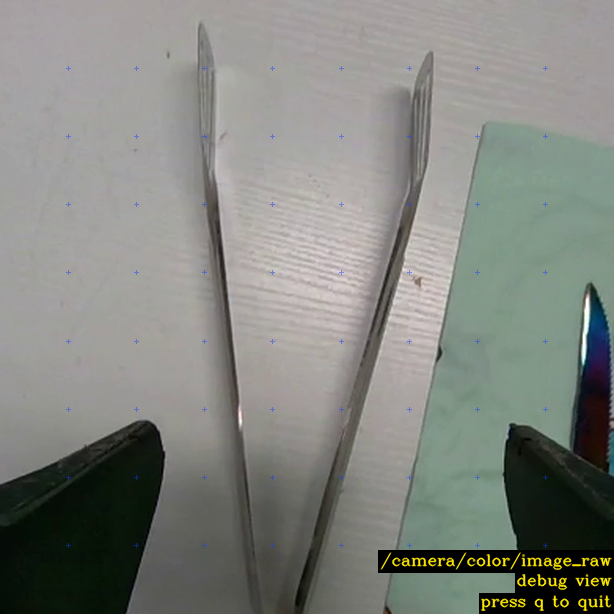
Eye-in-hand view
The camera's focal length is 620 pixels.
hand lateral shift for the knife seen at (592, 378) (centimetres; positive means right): 12
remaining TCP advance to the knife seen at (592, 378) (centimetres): 11
